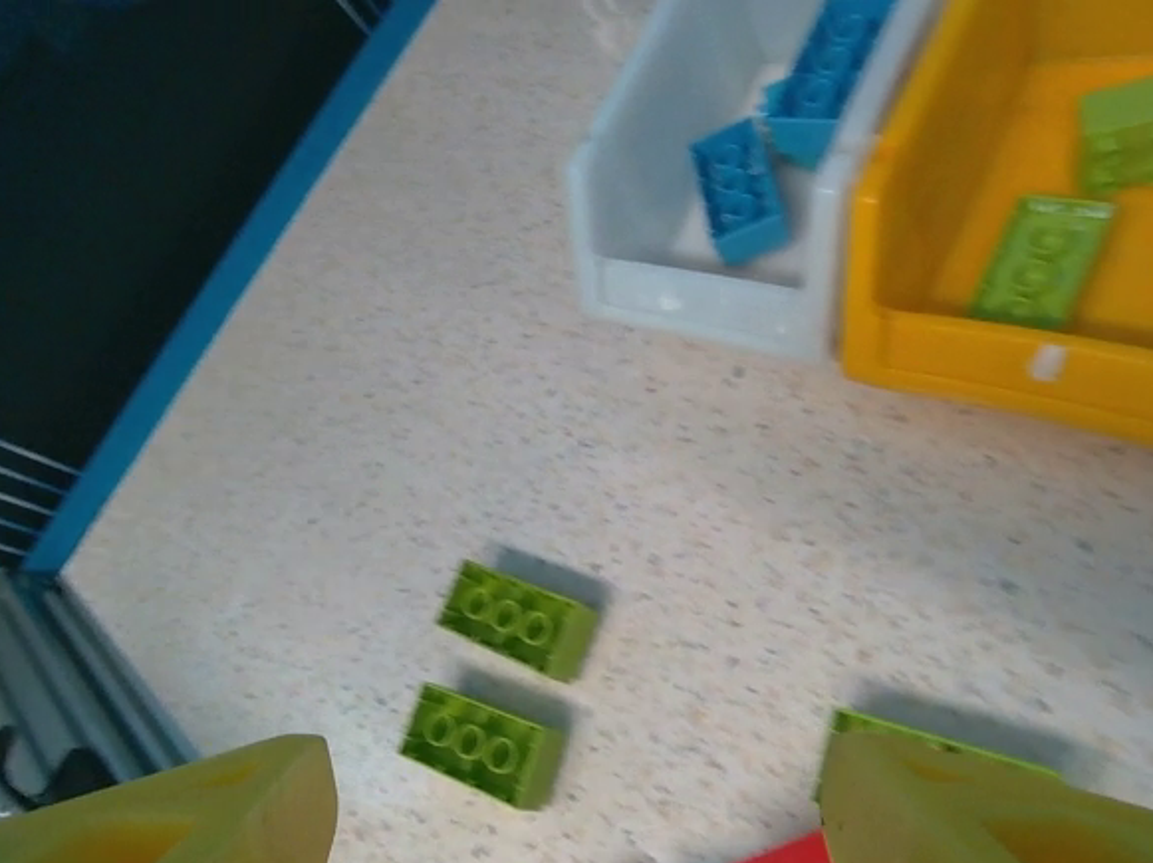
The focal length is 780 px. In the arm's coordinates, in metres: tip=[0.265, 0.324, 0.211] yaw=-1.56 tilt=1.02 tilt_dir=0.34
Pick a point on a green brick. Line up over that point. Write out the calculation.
Green brick: pixel (507, 754)
Going straight down, the gripper lands at: (867, 839)
Error right in the picture ≈ -0.126 m
Error up in the picture ≈ 0.033 m
Picture right, in the arm's axes = (cos(yaw), sin(yaw)) = (cos(-1.56), sin(-1.56)) = (0.011, -1.000)
Picture up, in the arm's axes = (-sin(yaw), cos(yaw)) = (1.000, 0.011)
Move = error right × picture right + error up × picture up = -0.126 × (0.011, -1.000) + 0.033 × (1.000, 0.011) = (0.032, 0.126) m
Goal = tip + move = (0.265, 0.324) + (0.032, 0.126) = (0.297, 0.450) m
Length of the move = √(0.032² + 0.126²) = 0.130 m
Lined up to begin with (within 0.02 m)? 0.130 ≥ 0.02, so no
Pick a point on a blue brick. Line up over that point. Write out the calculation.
Blue brick: pixel (749, 227)
Going straight down, the gripper lands at: (867, 839)
Error right in the picture ≈ 0.000 m
Error up in the picture ≈ 0.240 m
Picture right, in the arm's axes = (cos(yaw), sin(yaw)) = (cos(-1.56), sin(-1.56)) = (0.011, -1.000)
Picture up, in the arm's axes = (-sin(yaw), cos(yaw)) = (1.000, 0.011)
Move = error right × picture right + error up × picture up = 0.000 × (0.011, -1.000) + 0.240 × (1.000, 0.011) = (0.240, 0.003) m
Goal = tip + move = (0.265, 0.324) + (0.240, 0.003) = (0.505, 0.327) m
Length of the move = √(0.240² + 0.003²) = 0.240 m
Lined up to begin with (within 0.02 m)? 0.240 ≥ 0.02, so no
